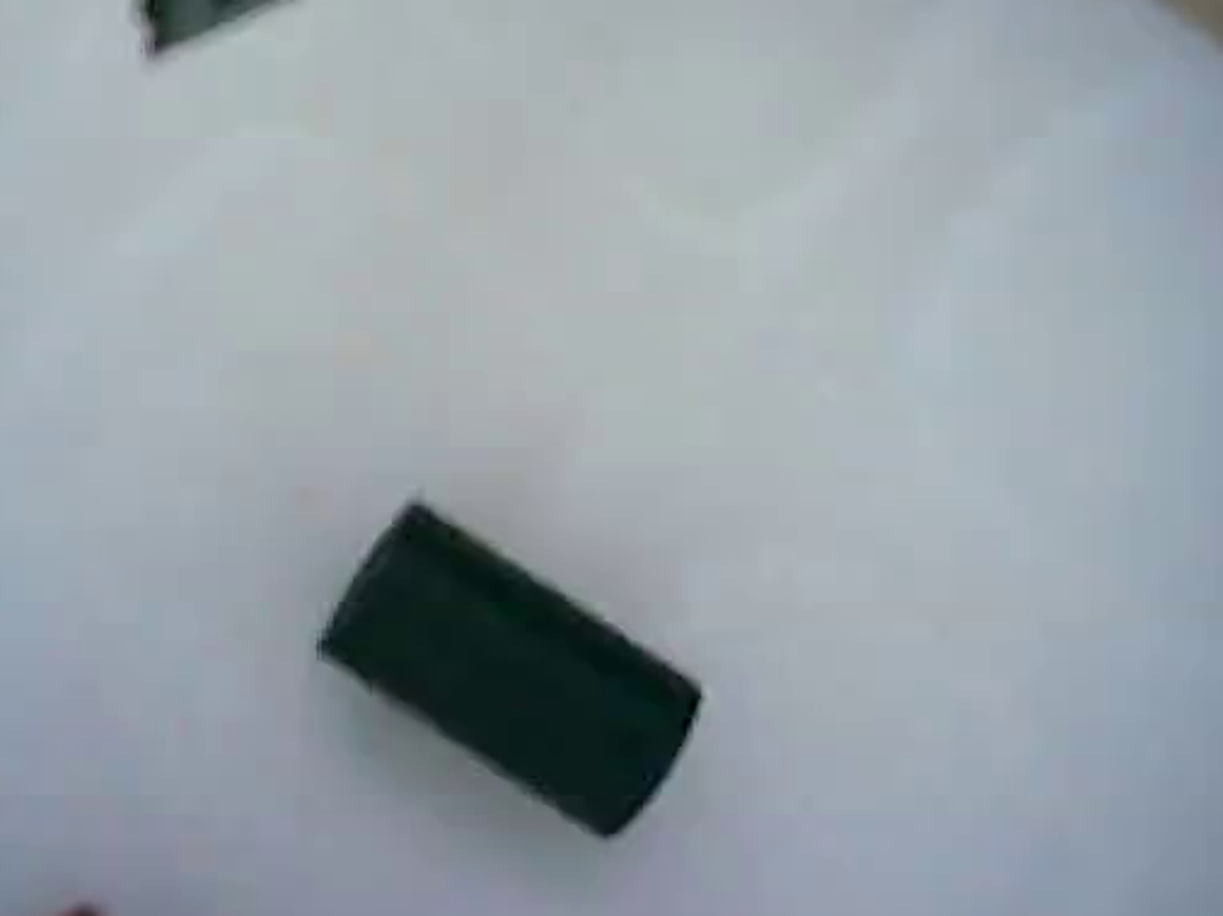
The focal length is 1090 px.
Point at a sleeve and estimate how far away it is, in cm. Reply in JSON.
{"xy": [508, 665], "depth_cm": 22.3}
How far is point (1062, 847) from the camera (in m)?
0.277
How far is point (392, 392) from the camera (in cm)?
25.6
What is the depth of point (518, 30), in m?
0.251
